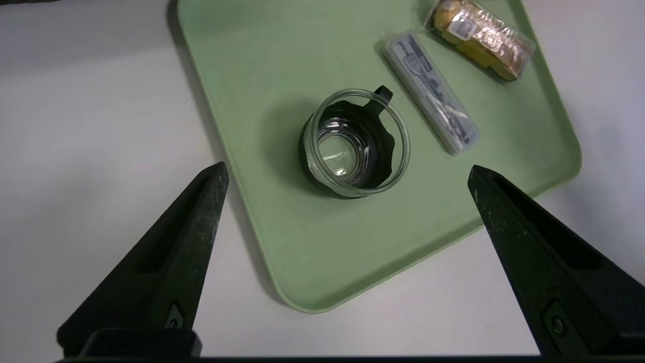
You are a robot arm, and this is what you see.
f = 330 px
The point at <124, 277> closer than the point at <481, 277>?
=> yes
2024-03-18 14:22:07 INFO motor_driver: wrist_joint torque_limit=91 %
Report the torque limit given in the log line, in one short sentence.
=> The torque limit is 91 %.
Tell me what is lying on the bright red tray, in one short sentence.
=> The tray is actually light green, and it holds a clear cup with a dark holder and two wrapped items.
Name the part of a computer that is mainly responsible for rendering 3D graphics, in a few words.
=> The graphics processing unit (GPU)
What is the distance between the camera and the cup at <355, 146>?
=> 10.7 in
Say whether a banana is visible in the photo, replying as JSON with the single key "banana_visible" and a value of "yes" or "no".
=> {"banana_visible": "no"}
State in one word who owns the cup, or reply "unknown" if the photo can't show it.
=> Unknown
